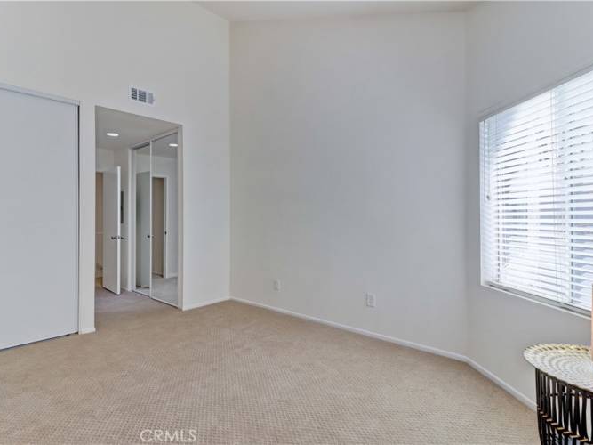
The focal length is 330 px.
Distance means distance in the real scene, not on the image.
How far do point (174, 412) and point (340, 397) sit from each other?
3.62ft

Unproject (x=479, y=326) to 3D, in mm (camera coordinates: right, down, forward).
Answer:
(1520, 866, 2864)

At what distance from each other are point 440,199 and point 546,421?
2006 mm

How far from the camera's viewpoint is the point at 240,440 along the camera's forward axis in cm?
183

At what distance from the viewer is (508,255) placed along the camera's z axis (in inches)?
106

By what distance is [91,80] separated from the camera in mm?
3389

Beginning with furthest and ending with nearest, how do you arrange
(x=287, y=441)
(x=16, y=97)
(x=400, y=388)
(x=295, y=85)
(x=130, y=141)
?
(x=130, y=141) → (x=295, y=85) → (x=16, y=97) → (x=400, y=388) → (x=287, y=441)

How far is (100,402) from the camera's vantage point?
6.95ft

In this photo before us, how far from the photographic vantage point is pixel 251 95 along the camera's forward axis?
464cm

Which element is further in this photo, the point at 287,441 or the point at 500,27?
the point at 500,27

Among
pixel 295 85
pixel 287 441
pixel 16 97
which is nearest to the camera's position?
pixel 287 441

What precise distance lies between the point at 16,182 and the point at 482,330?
4.33 metres

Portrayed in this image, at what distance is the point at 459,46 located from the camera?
3045 mm

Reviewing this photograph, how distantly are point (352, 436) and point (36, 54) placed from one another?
4118 millimetres

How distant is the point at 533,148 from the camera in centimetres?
242

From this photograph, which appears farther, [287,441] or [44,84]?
[44,84]

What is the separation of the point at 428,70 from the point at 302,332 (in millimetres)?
2912

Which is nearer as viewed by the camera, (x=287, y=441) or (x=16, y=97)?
(x=287, y=441)

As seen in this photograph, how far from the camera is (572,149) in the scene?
212cm

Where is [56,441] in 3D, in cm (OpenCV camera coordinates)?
(-132, 120, 174)

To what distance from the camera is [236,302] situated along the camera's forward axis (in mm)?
4784

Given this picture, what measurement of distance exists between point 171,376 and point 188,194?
248cm

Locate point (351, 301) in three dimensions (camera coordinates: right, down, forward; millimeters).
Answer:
(603, 876, 3730)
